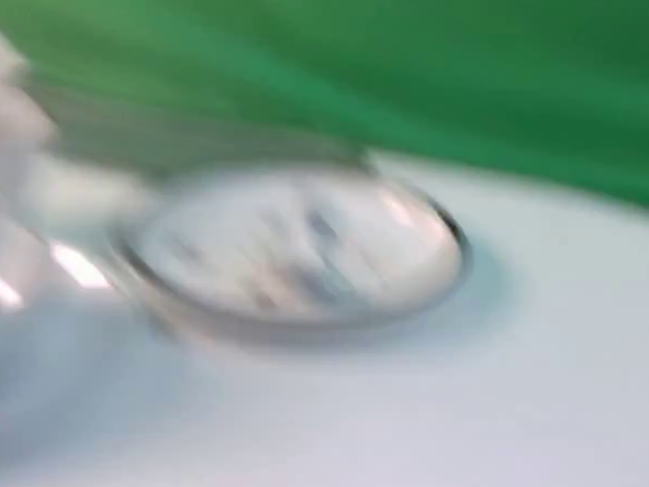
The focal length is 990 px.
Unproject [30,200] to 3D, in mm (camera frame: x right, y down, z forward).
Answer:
(-173, -26, 620)

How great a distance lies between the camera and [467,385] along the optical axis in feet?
1.511

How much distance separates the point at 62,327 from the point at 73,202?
153mm

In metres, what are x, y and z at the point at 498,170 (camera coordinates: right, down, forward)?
(0.120, -0.051, 0.683)

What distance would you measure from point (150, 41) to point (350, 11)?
15.5 cm

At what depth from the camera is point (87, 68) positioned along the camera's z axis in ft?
2.557

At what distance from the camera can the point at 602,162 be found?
0.655 metres

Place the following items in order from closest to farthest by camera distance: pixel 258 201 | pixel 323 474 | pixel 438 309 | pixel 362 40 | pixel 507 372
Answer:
pixel 323 474
pixel 507 372
pixel 438 309
pixel 258 201
pixel 362 40

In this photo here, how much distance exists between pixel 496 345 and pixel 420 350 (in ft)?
0.129

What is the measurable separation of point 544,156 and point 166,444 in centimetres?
35.9

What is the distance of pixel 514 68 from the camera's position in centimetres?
65.8

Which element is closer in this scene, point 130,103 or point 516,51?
point 516,51

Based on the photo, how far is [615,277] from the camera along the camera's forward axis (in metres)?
0.561

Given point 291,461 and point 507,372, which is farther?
point 507,372

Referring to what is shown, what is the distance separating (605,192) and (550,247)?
94mm

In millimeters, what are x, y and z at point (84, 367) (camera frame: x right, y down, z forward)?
(-105, 55, 458)

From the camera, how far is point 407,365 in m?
0.474

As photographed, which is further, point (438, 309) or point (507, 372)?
point (438, 309)

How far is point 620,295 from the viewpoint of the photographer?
1.780ft

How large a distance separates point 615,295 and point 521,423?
0.141m

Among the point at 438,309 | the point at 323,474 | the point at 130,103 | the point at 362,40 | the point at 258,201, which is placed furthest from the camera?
the point at 130,103

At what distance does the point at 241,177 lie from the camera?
24.40 inches

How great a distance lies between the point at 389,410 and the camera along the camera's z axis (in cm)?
44.1
